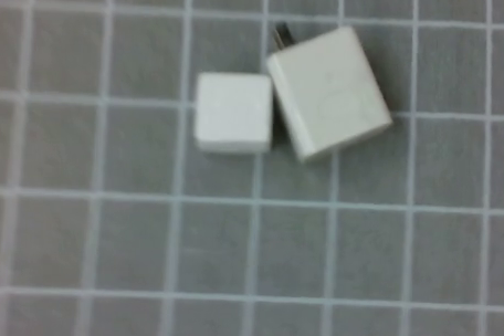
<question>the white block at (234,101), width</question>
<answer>about 3.5cm</answer>
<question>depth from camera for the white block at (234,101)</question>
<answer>about 31.3cm</answer>
